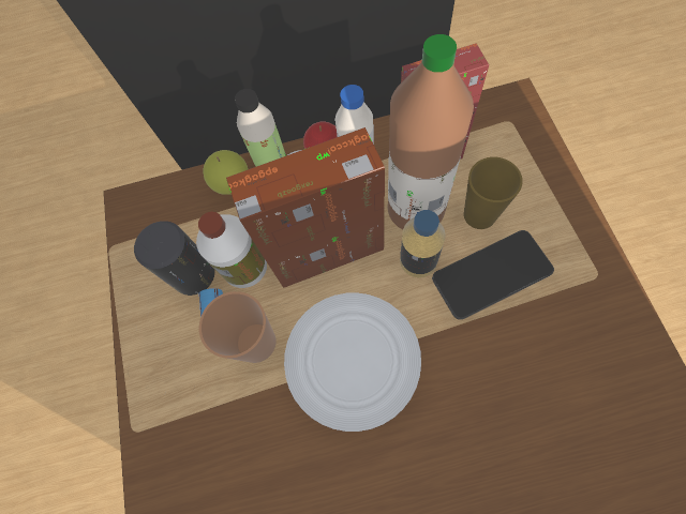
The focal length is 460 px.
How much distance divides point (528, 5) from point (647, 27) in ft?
1.594

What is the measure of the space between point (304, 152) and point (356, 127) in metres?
0.159

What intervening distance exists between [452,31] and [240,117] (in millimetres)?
1677

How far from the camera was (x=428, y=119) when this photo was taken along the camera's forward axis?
462mm

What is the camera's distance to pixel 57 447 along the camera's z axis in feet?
4.839

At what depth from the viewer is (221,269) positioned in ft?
1.990

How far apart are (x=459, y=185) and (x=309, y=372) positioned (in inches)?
14.22

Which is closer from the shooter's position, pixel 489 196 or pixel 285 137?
pixel 489 196

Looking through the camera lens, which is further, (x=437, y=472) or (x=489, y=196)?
(x=489, y=196)

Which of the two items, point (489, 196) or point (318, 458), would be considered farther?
point (489, 196)

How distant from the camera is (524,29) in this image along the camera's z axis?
1960mm

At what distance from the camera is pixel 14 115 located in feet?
6.584

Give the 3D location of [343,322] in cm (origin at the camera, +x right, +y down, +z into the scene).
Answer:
(0.1, 9.2, 64.4)

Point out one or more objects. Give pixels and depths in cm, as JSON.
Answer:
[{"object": "box", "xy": [314, 207], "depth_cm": 49.8}, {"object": "plate", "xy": [353, 362], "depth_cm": 62.4}, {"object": "bottle", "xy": [421, 244], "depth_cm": 57.1}, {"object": "cup", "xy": [237, 328], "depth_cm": 63.5}]

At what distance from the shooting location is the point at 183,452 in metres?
0.603

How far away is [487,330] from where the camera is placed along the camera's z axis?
2.067 ft

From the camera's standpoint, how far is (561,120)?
177.8cm

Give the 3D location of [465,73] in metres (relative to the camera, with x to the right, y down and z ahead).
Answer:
(0.146, -0.219, 0.549)
